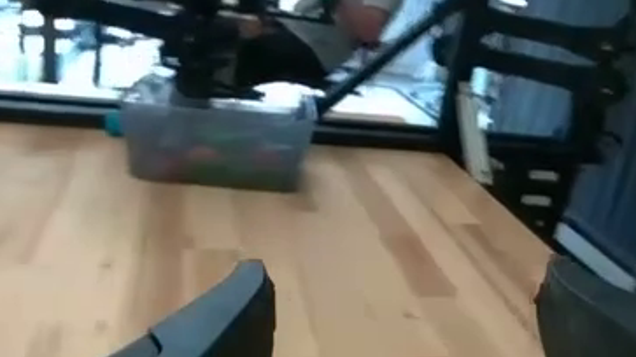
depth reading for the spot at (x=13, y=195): 20.6 inches.
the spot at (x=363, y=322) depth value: 16.2 inches.
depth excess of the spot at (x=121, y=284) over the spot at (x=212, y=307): 13.1 inches.
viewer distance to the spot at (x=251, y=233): 20.3 inches.
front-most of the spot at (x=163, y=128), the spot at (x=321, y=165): The spot at (x=163, y=128).
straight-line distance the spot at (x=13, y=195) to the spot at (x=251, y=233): 8.5 inches.
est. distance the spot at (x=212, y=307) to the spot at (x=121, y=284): 14.2 inches.
